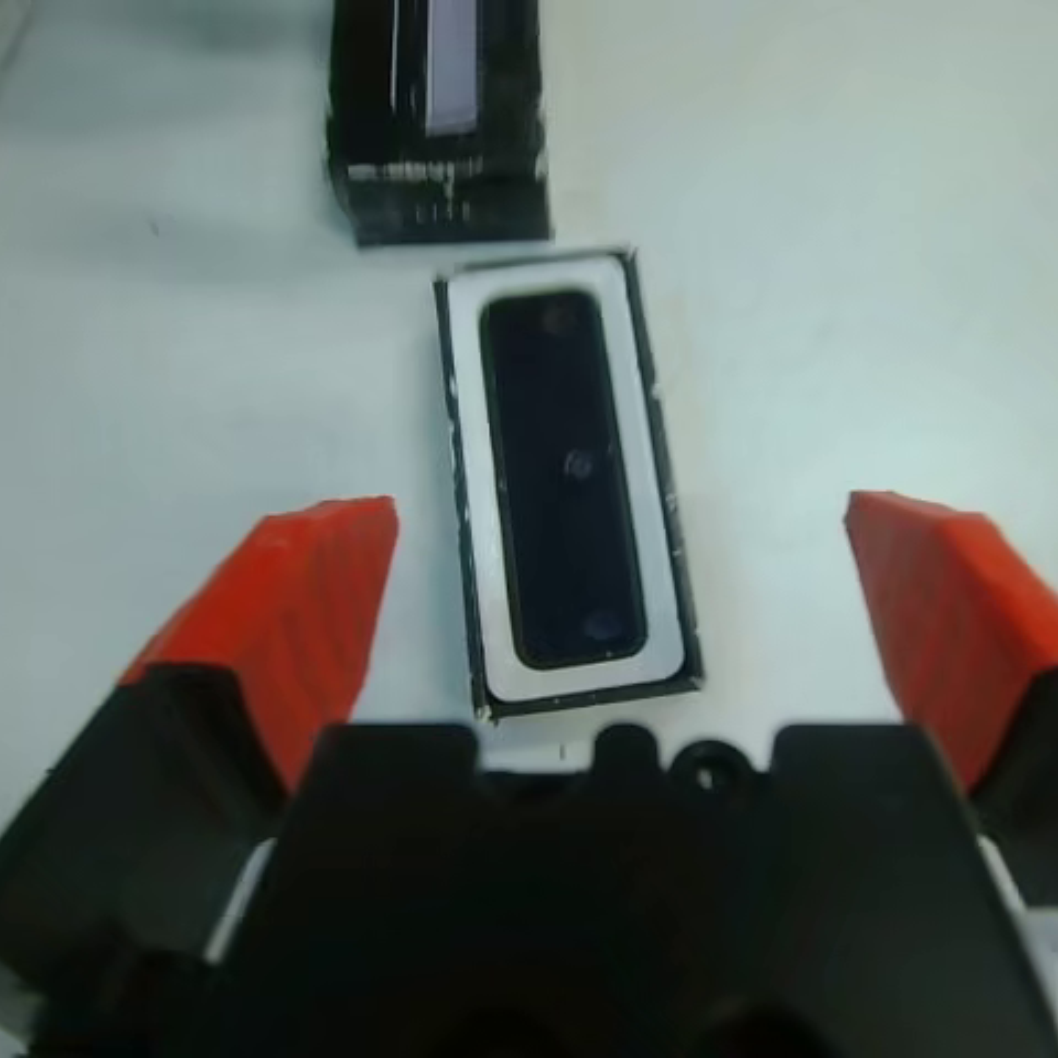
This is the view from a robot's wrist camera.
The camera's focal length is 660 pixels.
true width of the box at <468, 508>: 1.9 inches
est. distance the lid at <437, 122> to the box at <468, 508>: 3.7 inches
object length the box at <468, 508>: 4.1 inches
